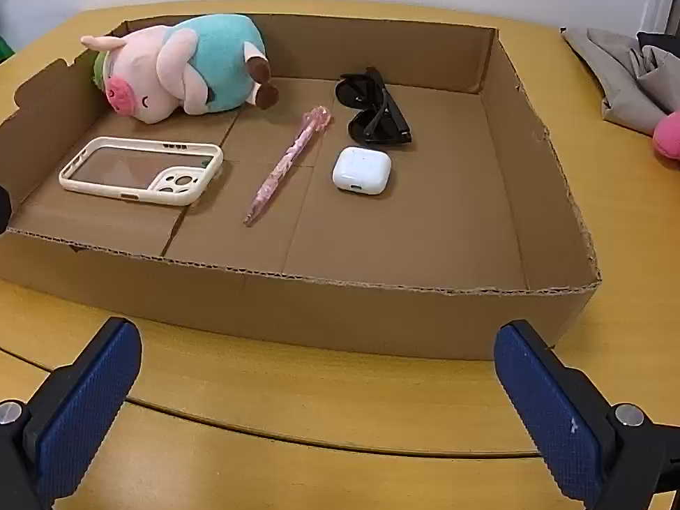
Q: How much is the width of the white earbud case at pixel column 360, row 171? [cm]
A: My estimate is 4.5 cm.
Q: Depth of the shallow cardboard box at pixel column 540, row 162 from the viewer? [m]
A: Depth: 0.270 m.
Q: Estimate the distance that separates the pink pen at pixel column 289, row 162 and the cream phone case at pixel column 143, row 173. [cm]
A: About 13.2 cm.
